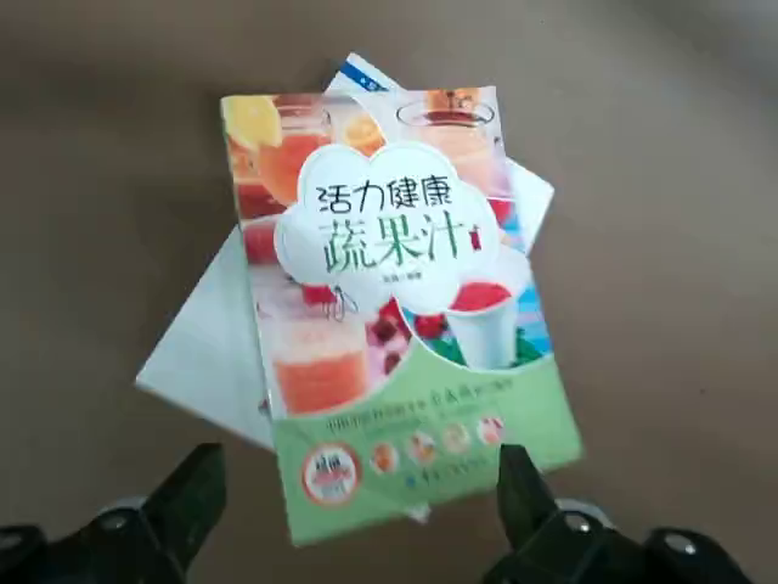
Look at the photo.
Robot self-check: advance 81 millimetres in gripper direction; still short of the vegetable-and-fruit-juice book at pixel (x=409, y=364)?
Yes

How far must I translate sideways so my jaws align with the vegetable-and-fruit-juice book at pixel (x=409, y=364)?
17 millimetres to the right

